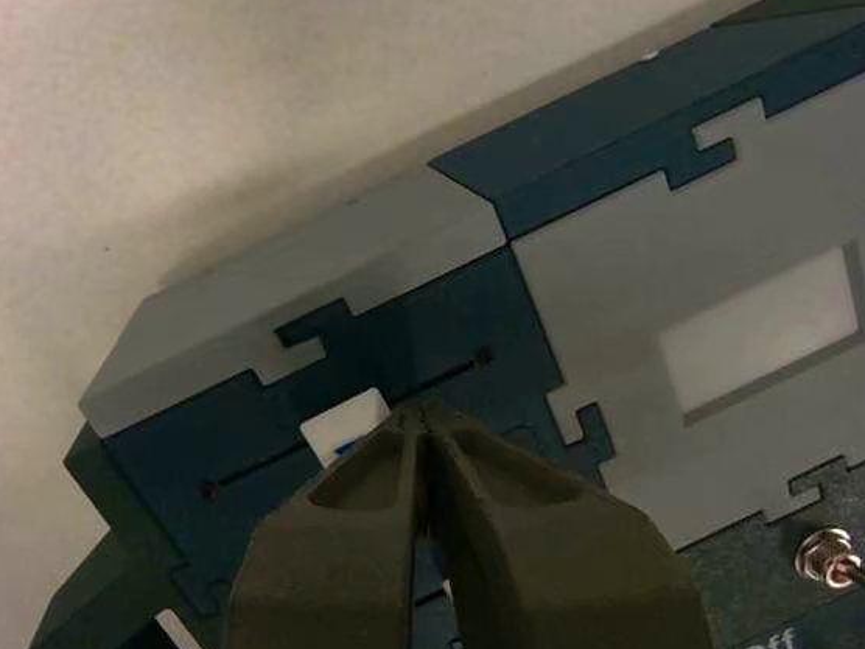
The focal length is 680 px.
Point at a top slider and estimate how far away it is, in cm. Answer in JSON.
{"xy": [346, 424], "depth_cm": 14.9}
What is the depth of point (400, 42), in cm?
21.0
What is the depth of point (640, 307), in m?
0.154
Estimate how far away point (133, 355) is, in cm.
15.7
